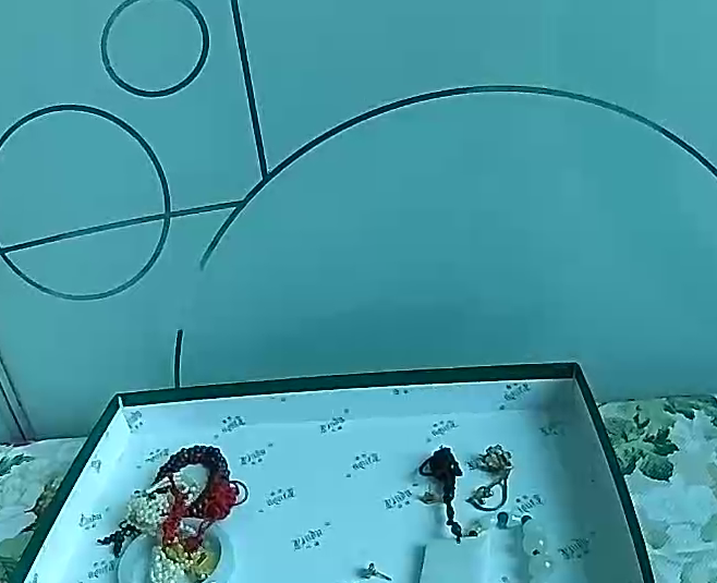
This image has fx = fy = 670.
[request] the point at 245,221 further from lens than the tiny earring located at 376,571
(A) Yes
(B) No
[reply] (A) Yes
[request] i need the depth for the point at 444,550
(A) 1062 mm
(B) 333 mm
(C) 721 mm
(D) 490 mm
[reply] (B) 333 mm
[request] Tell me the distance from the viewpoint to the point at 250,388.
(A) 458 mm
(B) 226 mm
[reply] (A) 458 mm
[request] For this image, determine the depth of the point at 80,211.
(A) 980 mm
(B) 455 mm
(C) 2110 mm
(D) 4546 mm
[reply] (B) 455 mm
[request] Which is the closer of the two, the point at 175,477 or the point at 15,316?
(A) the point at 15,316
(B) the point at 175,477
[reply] (B) the point at 175,477
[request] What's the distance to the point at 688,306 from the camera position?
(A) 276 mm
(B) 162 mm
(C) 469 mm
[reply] (C) 469 mm
